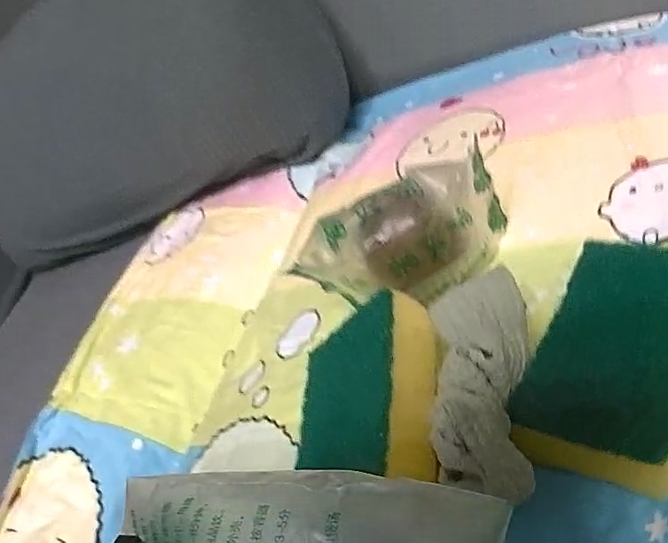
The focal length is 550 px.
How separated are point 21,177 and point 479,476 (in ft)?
2.479

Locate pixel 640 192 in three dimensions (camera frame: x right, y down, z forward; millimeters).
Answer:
(161, -50, 258)

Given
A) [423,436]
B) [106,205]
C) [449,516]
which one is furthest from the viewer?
[106,205]

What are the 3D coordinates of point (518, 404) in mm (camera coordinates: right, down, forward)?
(63, 43, 176)

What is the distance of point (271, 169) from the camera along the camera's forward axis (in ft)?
1.801

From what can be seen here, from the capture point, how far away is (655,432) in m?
0.140

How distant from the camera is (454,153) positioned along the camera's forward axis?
1.303ft

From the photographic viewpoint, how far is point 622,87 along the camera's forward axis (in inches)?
13.57

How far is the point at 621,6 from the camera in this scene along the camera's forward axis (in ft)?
1.414

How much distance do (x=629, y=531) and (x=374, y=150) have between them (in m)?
0.387

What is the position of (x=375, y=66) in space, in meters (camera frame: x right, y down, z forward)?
(0.048, -0.236, 0.592)

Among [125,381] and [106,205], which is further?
[106,205]

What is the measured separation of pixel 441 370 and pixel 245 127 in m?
0.391

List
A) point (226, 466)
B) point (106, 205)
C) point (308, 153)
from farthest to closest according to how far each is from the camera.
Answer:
point (106, 205)
point (308, 153)
point (226, 466)

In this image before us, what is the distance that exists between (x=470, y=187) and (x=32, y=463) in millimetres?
372

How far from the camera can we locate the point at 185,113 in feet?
1.674

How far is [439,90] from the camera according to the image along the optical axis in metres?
0.525

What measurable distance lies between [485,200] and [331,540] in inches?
8.35

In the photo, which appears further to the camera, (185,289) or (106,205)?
(106,205)

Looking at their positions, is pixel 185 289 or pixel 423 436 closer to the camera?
pixel 423 436

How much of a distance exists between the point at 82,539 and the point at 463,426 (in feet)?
0.945

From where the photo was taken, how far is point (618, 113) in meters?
0.323

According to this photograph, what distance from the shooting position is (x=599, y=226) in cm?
25.8
